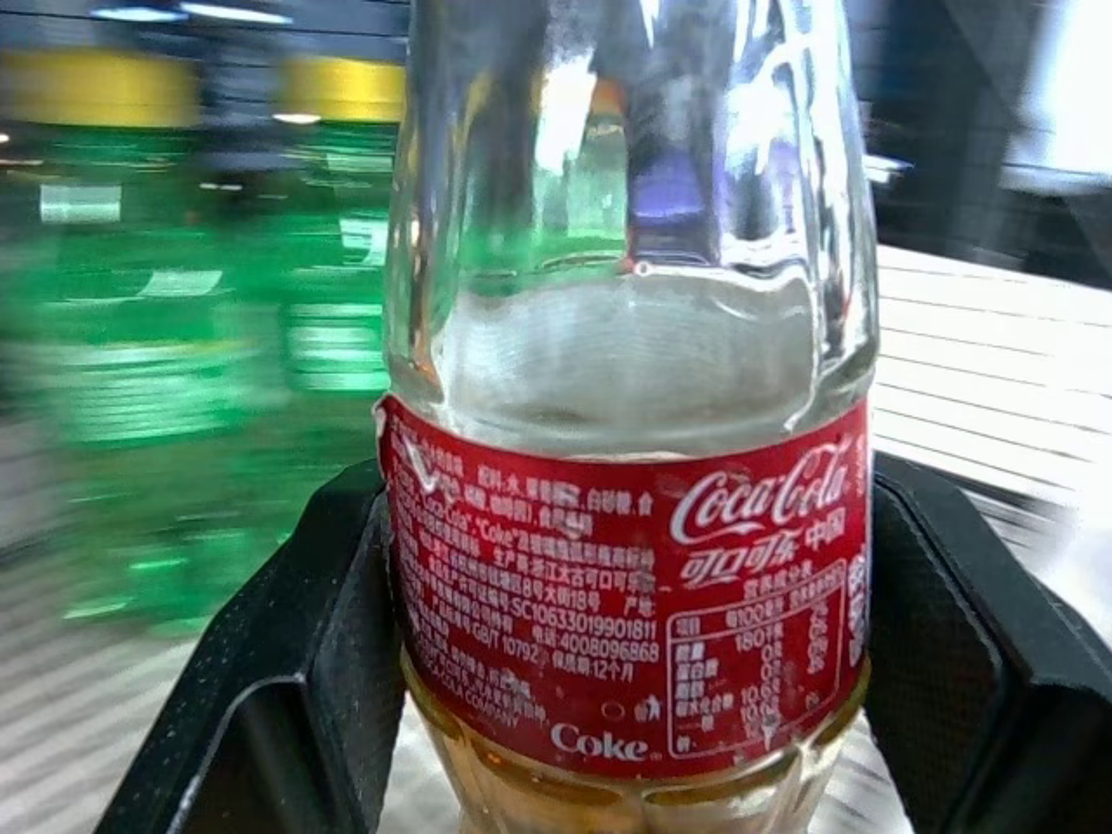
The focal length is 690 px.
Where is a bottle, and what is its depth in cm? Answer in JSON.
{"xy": [628, 522], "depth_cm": 5.7}
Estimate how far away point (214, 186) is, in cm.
18.0
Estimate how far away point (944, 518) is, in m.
0.07
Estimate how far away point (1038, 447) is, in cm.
32.6
